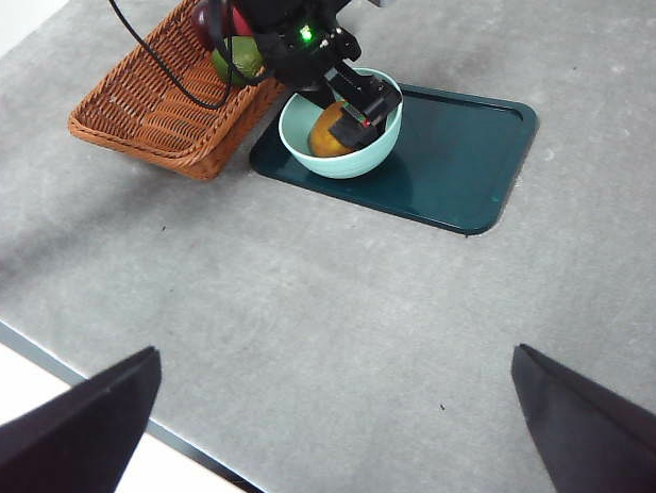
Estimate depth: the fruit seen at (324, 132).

18.0 in

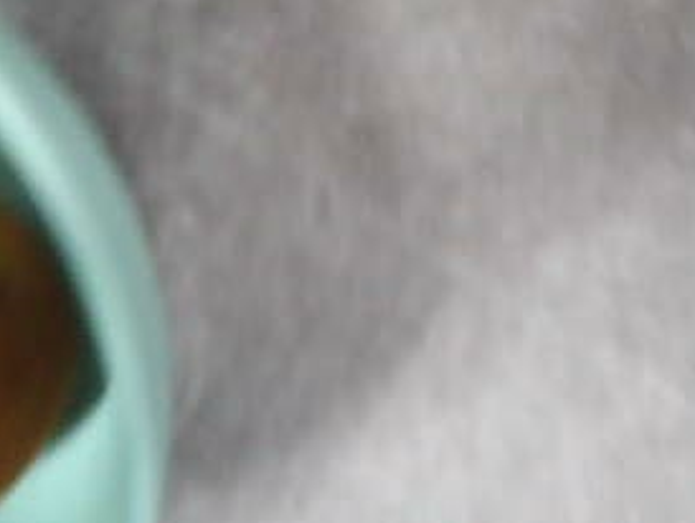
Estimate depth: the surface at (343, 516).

6.7 in

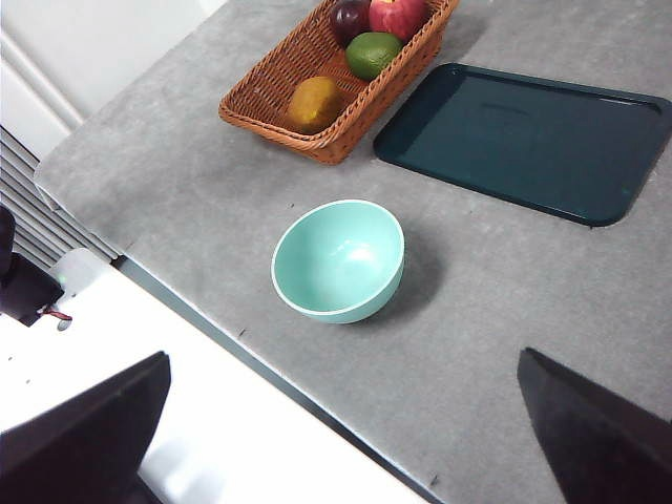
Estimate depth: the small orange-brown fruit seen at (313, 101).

21.5 in

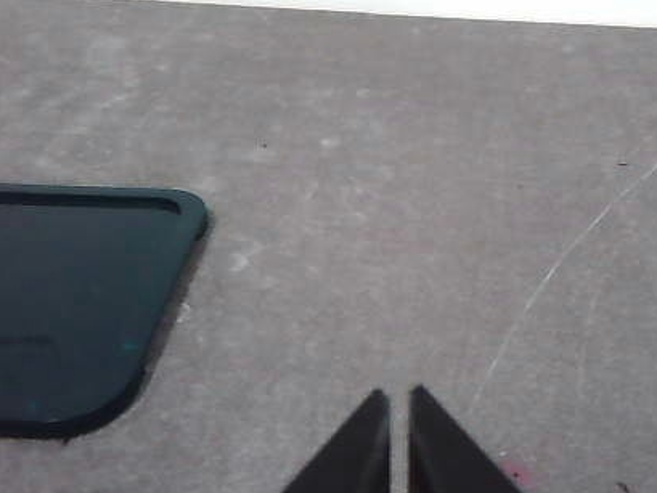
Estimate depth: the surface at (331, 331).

12.4 in

